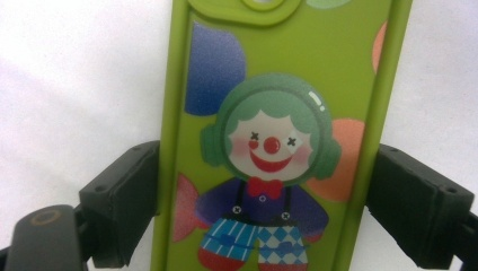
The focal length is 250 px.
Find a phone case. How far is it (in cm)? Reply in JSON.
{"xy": [280, 82], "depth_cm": 7.5}
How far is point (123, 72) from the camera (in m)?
0.096
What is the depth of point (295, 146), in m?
0.077
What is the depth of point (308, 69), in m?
0.075
